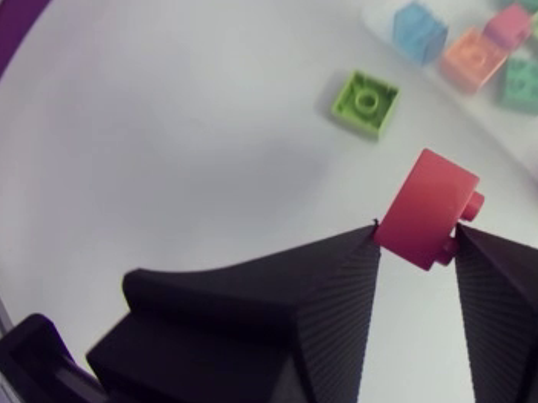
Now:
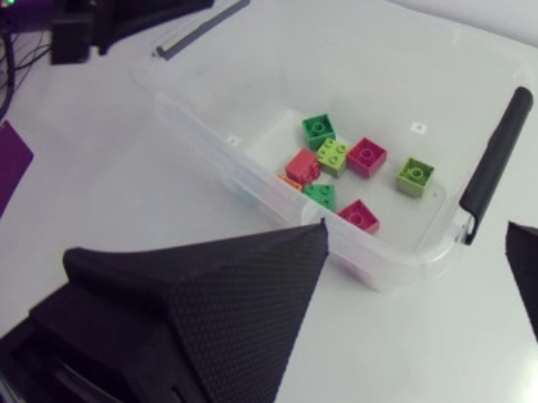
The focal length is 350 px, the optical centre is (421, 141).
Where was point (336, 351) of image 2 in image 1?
hidden
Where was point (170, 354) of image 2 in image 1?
on the gripper
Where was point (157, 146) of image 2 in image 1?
out of view
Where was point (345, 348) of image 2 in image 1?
hidden
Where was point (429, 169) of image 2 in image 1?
out of view
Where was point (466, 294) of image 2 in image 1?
out of view
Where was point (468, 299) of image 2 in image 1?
out of view
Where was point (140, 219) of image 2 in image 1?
[213, 62]
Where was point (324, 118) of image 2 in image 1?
out of view
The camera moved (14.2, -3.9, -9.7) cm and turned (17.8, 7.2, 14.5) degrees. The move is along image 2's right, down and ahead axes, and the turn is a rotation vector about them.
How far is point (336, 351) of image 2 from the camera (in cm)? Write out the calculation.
Same point in image 1: hidden, so can't triangulate
Depth: about 26.2 cm
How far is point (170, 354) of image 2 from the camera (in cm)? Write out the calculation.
Same point in image 1: it moves with the camera, so can't triangulate
Depth: about 3.7 cm
